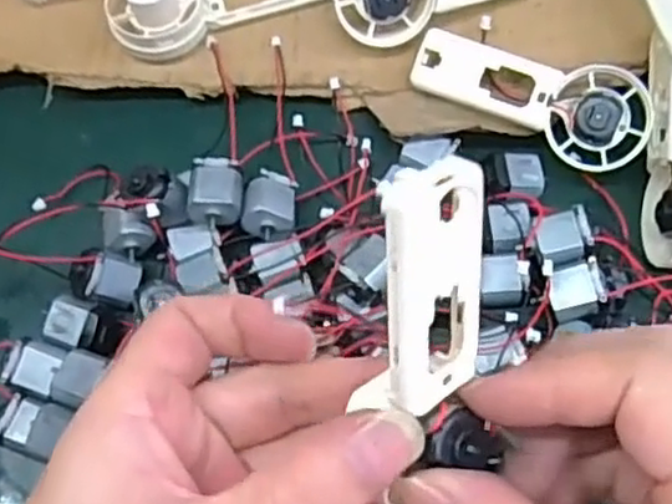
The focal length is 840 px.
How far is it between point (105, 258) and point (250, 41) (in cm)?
10.8

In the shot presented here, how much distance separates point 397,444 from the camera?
0.615ft

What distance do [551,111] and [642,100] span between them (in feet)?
0.11

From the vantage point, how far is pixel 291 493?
184mm

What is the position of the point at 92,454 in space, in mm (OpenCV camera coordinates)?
(-57, 48, 203)

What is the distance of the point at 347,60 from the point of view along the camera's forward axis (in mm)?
346

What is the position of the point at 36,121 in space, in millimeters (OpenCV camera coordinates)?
(-121, -53, 353)

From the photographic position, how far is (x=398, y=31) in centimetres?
34.1

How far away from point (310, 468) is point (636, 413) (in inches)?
2.80

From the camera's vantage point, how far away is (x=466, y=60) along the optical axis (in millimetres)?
325

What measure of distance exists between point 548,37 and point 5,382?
245 millimetres

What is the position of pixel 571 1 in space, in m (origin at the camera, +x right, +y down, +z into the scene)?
(0.097, -0.102, 0.339)

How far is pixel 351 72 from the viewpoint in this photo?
34.5 centimetres

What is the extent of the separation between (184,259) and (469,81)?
0.424ft

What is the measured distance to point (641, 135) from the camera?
1.034ft

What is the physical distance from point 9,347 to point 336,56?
0.553 feet

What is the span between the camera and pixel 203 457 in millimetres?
227

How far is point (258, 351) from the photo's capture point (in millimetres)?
237
